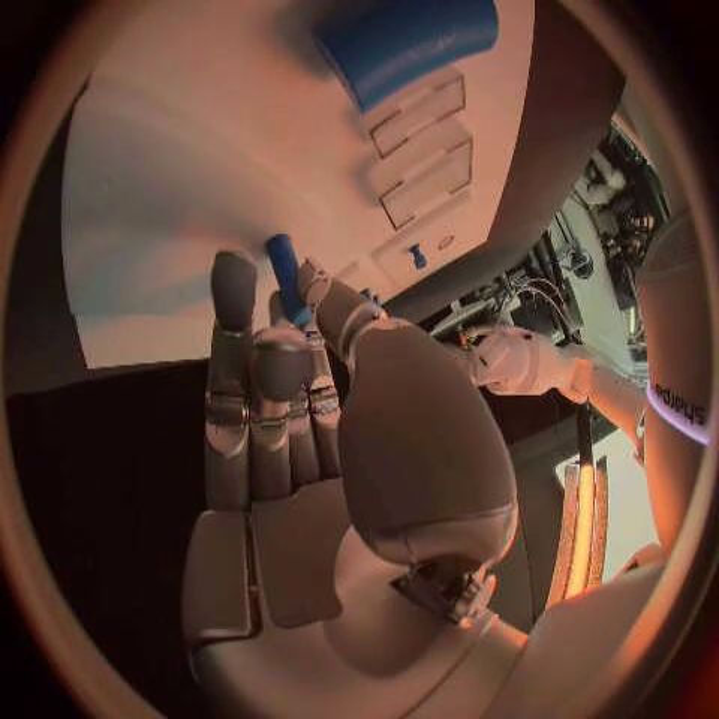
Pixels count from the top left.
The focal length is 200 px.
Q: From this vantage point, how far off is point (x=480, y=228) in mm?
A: 228 mm.
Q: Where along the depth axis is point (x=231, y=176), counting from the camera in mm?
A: 72 mm.
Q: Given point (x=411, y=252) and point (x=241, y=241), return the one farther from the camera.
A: Point (x=411, y=252).
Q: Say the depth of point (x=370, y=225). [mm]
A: 157 mm.
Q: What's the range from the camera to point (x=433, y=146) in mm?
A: 87 mm.
